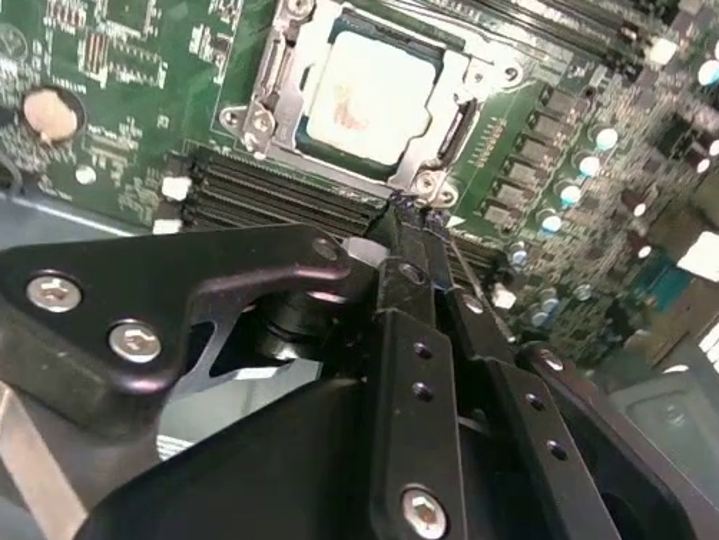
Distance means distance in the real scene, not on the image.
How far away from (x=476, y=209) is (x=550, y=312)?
69 mm

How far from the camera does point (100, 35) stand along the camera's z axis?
208 millimetres

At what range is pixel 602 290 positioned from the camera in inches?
10.50

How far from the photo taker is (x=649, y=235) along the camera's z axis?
0.25m

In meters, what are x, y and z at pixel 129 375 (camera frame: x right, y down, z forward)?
(-0.026, 0.012, 0.065)

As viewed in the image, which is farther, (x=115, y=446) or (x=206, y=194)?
(x=206, y=194)

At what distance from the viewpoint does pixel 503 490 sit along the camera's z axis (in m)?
0.08

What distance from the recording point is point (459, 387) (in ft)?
0.34

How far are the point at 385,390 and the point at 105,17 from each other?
0.628 feet

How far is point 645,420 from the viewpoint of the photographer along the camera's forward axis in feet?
0.73

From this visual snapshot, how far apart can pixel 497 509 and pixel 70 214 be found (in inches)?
8.99

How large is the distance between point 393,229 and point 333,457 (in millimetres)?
79

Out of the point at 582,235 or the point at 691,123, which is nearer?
the point at 691,123

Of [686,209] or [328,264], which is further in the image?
[686,209]

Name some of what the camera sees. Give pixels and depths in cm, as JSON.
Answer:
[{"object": "cpu cover", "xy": [287, 30], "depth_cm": 20.1}]

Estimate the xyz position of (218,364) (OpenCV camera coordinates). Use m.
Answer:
(-0.025, 0.017, 0.101)

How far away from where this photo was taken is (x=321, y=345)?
0.11 metres

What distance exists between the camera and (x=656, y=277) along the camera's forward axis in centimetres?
25.5
